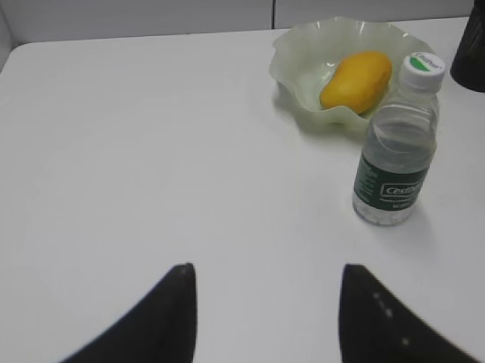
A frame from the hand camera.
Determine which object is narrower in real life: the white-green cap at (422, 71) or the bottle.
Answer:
white-green cap
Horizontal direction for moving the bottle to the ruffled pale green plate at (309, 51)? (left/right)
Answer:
left
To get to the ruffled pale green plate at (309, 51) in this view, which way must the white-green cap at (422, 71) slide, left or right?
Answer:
left
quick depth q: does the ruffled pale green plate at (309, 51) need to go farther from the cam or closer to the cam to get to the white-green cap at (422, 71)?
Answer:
closer
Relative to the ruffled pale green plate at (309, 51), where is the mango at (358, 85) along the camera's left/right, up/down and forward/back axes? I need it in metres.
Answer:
right by 0.05, down by 0.06, back by 0.09
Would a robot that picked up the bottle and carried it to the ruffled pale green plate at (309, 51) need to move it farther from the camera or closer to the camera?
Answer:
farther
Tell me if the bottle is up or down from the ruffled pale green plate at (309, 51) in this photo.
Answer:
down
